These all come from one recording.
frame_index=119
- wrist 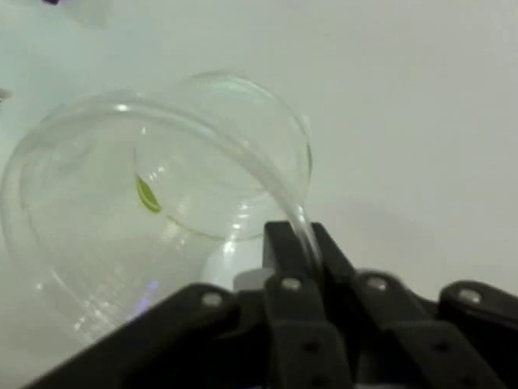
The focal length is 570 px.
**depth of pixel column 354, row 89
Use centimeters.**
36.0 cm

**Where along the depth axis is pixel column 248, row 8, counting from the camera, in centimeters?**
33.1 cm

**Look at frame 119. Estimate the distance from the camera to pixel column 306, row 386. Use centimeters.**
8.9 cm

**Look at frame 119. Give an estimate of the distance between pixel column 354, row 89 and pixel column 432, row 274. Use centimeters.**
15.6 cm

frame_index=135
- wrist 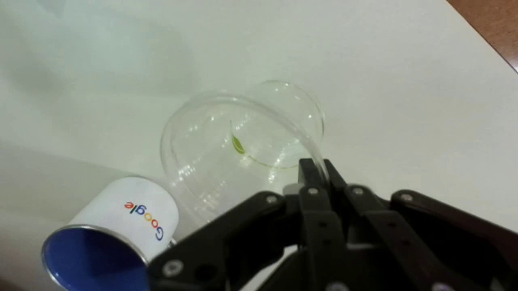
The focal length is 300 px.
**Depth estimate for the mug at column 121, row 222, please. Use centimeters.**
25.5 cm

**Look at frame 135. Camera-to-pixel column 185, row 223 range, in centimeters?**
34.1 cm

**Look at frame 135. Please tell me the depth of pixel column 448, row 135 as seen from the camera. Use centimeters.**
27.0 cm

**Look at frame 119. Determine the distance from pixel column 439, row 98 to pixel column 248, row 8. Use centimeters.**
13.2 cm

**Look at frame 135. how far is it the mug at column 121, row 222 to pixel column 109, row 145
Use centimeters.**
9.1 cm

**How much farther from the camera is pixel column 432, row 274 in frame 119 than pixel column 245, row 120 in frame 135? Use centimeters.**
15.9 cm

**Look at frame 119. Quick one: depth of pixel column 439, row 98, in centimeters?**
36.7 cm

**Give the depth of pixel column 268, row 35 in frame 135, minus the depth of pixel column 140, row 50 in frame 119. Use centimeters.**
-8.9 cm

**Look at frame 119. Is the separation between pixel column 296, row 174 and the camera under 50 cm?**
yes

